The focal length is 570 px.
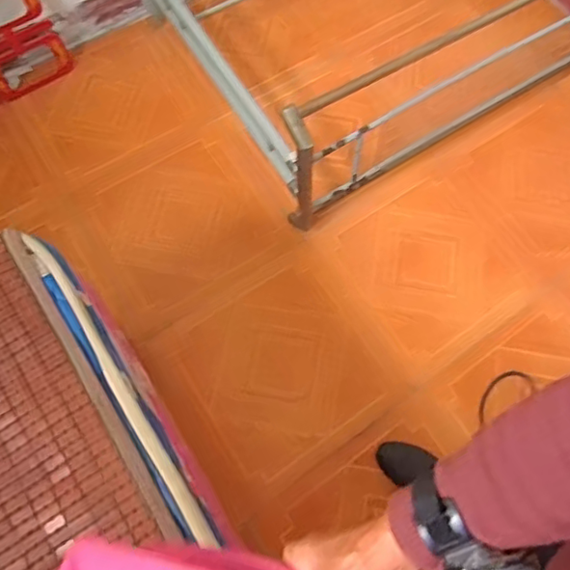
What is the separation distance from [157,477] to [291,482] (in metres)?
0.665

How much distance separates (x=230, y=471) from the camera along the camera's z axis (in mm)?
1374

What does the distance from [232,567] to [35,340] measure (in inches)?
17.55

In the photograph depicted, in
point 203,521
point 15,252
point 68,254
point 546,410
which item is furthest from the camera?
point 68,254

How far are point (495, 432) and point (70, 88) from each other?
1664 millimetres

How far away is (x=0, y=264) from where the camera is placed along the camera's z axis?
86.1cm

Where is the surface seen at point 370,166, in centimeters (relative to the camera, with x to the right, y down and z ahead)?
(25.0, -34.5, 160.1)

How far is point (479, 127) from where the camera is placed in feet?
5.484

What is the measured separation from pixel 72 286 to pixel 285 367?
27.99 inches

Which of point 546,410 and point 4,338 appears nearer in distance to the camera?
point 546,410

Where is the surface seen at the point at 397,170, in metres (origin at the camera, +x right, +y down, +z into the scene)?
(0.330, -0.336, 1.607)

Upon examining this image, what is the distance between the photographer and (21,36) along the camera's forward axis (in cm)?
159.0

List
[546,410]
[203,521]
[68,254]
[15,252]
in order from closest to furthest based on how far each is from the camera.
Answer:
1. [546,410]
2. [203,521]
3. [15,252]
4. [68,254]

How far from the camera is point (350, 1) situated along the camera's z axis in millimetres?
1954

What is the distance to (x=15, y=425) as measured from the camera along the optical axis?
80.7 centimetres

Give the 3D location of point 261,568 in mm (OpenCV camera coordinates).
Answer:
(-19, 251, 549)

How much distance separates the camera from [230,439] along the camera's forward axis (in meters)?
1.386

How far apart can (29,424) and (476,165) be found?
1.360 metres

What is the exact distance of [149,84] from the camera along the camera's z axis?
1720 millimetres

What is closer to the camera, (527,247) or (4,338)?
(4,338)

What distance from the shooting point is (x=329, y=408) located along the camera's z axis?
1.433 meters

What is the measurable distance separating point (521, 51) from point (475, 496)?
156.8cm

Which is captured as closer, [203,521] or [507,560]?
[507,560]
